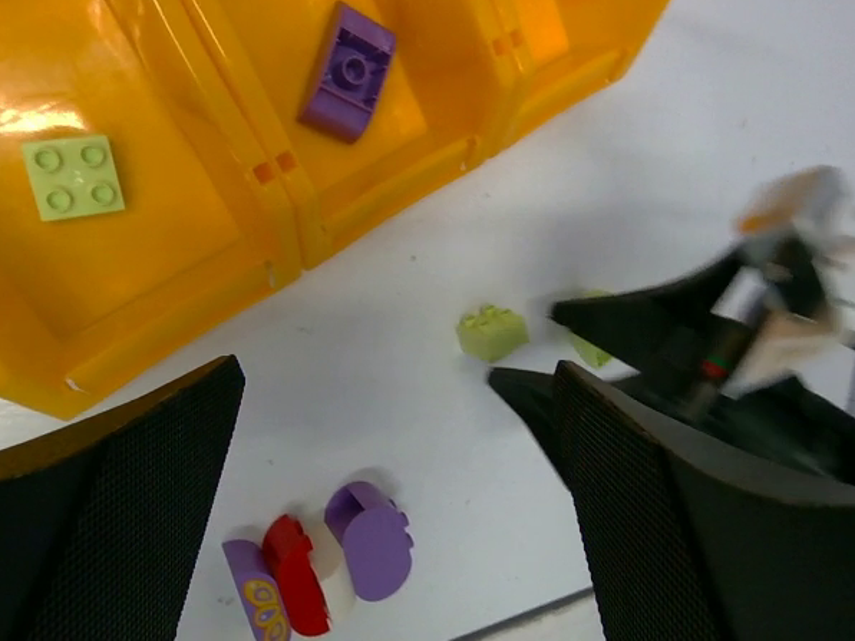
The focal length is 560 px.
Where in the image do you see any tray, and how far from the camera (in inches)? (x=563, y=10), 13.7 inches
